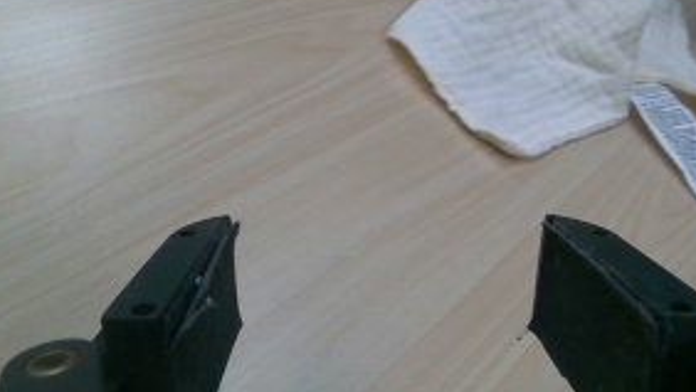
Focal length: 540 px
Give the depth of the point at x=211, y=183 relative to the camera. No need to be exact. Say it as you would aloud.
two hundred one millimetres
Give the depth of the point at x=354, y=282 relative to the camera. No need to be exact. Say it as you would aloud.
one hundred eighty-eight millimetres
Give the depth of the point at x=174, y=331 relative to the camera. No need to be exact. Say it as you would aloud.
seventy millimetres
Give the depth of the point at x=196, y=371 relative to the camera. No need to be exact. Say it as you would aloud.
seventy-seven millimetres
